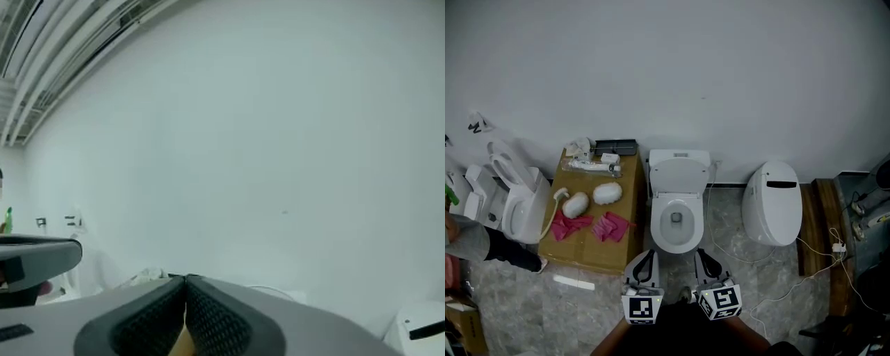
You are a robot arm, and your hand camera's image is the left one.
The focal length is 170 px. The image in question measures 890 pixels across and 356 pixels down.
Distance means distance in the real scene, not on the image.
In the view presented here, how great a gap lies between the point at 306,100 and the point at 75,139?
192.4 centimetres

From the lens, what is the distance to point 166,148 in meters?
0.973

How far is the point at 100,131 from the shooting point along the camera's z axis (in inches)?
46.82

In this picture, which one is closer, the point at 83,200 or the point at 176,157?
the point at 176,157

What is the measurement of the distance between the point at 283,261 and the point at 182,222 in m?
0.557

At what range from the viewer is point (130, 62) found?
110.6 centimetres

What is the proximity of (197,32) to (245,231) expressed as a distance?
122.8cm

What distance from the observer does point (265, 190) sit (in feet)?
2.630

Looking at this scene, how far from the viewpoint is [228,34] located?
871 mm

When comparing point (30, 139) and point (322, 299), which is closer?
point (322, 299)

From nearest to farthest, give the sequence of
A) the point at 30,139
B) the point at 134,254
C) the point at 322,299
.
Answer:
the point at 322,299, the point at 134,254, the point at 30,139

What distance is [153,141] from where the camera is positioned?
100.4 centimetres

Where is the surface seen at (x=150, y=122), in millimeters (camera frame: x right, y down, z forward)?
(-450, -367, 1016)

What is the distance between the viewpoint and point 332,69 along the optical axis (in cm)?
71.3

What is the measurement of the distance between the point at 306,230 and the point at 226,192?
414 millimetres

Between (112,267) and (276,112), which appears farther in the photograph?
(112,267)

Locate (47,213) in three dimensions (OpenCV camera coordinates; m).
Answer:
(-2.318, 0.462, 1.560)

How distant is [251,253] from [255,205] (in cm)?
23.6

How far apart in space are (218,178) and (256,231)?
0.318 meters

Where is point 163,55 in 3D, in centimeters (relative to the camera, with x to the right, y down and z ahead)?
(-37.4, -85.5, 101.0)

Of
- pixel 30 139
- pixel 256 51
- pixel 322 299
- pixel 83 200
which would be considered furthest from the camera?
pixel 30 139

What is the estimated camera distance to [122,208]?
1.077 m

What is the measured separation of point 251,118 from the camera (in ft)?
2.723
